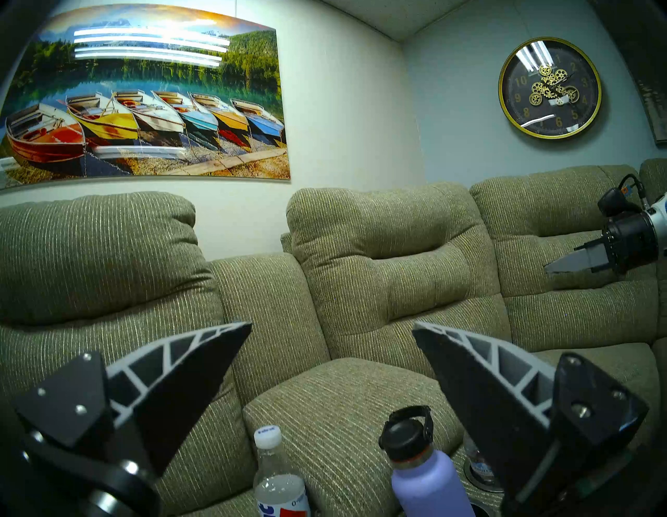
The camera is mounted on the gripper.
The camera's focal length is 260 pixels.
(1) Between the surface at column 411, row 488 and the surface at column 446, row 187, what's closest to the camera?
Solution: The surface at column 411, row 488.
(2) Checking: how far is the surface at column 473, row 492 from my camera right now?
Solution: 27.2 centimetres, roughly.
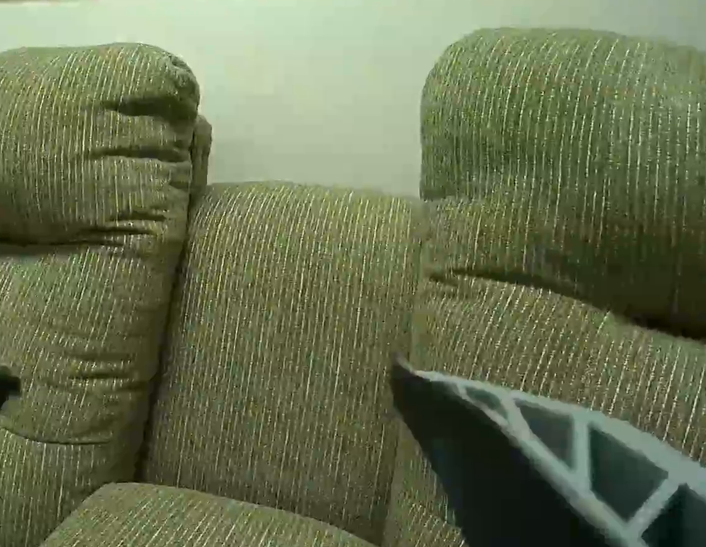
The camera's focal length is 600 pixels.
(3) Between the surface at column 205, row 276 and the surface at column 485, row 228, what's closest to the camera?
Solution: The surface at column 485, row 228.
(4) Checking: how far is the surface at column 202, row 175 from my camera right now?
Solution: 85.4 centimetres, roughly.
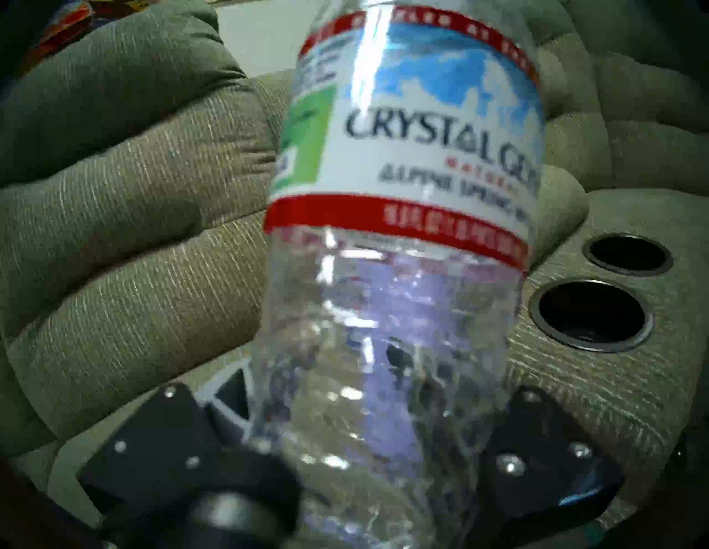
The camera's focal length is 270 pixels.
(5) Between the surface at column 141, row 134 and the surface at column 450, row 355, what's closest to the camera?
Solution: The surface at column 450, row 355.
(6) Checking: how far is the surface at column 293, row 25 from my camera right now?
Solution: 74.7 centimetres, roughly.
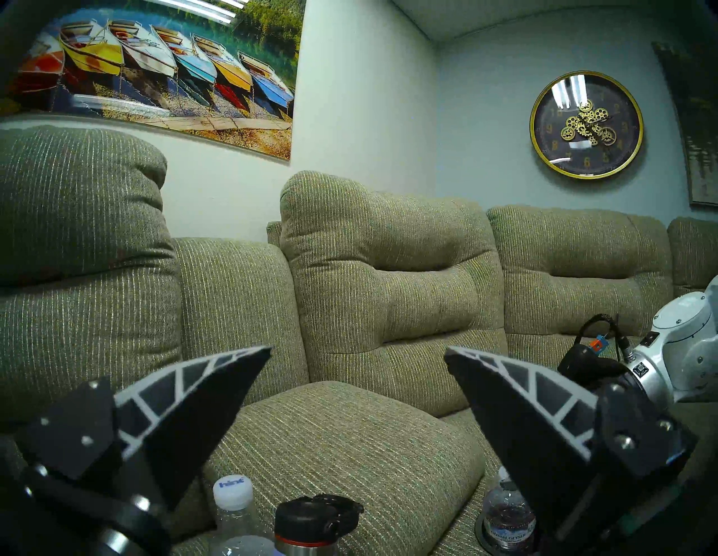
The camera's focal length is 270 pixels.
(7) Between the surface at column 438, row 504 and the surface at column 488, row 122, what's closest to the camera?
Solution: The surface at column 438, row 504.
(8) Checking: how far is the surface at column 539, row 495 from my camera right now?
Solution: 5.8 centimetres, roughly.
